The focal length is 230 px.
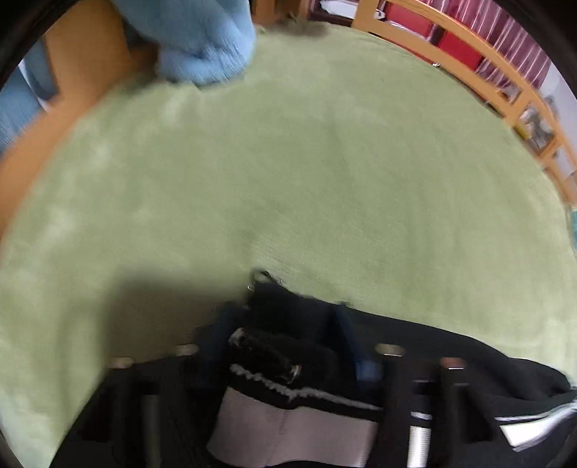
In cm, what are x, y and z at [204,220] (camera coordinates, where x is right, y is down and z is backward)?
(-4.9, -0.8, -12.7)

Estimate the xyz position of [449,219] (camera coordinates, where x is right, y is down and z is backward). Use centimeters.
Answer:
(14.4, -1.6, -16.5)

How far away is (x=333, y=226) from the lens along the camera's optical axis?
0.139m

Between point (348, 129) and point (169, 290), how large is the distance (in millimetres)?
200

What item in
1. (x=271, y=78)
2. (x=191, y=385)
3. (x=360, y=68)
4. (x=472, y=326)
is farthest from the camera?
(x=360, y=68)

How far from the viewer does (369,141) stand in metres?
0.192

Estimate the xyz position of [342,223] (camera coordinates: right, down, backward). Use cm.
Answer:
(3.4, -0.7, -14.1)

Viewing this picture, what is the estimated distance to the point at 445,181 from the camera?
7.51 inches

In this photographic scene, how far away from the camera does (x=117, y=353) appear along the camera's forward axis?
0.081 meters

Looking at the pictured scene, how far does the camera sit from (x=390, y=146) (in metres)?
0.197

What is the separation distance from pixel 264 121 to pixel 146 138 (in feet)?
0.343

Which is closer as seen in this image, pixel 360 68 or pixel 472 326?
pixel 472 326

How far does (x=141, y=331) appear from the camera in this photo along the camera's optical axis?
0.296 ft

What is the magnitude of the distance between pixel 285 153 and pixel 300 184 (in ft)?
0.103

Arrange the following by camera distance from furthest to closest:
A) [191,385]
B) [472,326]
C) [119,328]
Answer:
[472,326] > [119,328] > [191,385]

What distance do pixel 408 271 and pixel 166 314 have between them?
146 millimetres

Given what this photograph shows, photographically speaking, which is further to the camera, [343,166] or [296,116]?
[296,116]

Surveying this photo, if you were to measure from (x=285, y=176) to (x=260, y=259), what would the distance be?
64 mm

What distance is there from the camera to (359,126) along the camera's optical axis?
0.204 m

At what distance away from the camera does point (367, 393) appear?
2.28 inches

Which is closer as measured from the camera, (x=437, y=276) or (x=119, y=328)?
(x=119, y=328)

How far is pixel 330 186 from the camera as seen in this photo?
0.508 ft
